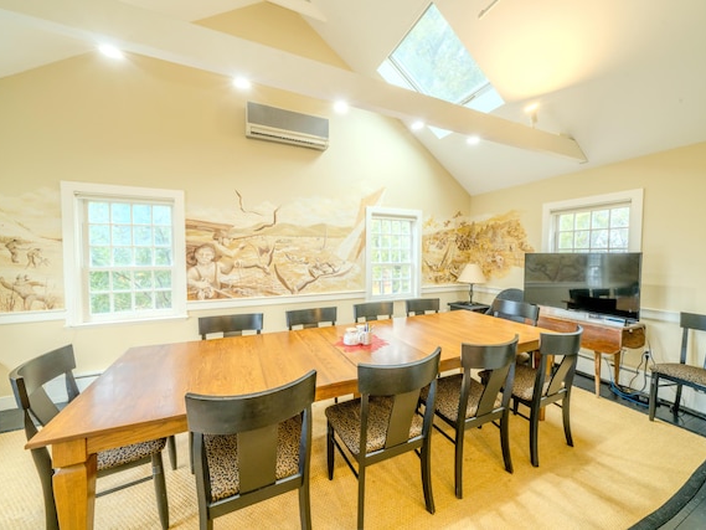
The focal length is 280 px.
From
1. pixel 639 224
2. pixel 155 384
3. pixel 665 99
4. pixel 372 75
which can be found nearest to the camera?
pixel 155 384

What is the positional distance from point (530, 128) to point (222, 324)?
3.40 metres

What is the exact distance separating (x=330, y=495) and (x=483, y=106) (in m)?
3.93

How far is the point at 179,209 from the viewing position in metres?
2.93

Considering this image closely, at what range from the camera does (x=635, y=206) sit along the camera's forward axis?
2845 mm

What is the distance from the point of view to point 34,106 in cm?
250

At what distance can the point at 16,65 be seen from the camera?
236cm

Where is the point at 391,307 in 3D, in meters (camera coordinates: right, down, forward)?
(0.40, 0.43, 2.89)

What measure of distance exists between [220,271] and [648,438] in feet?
13.4

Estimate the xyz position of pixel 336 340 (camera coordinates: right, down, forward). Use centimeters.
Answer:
(-12, 56, 211)

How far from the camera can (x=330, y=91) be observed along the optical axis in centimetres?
202

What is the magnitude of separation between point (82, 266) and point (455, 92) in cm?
440

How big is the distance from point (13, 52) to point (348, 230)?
10.4ft

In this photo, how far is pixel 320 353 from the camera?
73.0 inches

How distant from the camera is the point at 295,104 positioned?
3364 millimetres

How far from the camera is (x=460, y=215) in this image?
466 cm

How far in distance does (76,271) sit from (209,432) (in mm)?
2640

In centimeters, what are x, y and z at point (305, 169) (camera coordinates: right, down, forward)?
(-57, -117, 346)

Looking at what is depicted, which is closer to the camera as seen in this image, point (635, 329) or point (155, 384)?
point (155, 384)

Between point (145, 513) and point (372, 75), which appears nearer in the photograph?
point (145, 513)

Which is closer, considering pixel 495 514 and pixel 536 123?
pixel 495 514

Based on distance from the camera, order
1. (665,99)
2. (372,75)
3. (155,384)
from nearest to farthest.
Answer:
1. (155,384)
2. (665,99)
3. (372,75)

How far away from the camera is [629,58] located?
2131mm
